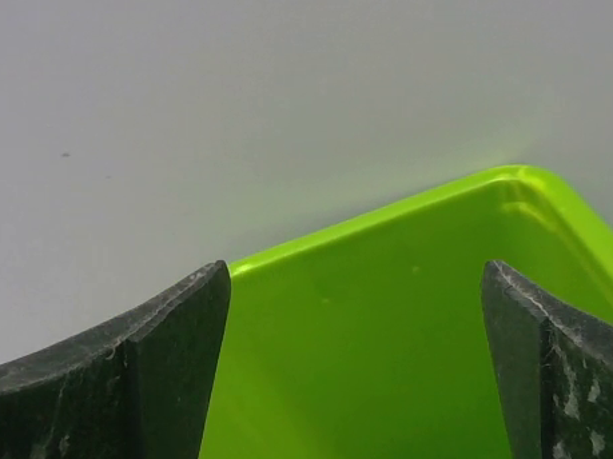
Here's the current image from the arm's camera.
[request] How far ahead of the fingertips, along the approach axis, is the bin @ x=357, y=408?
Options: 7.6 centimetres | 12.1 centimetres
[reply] 7.6 centimetres
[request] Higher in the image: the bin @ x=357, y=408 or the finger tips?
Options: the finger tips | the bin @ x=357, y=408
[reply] the finger tips
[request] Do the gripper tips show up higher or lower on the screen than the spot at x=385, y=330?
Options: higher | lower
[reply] higher
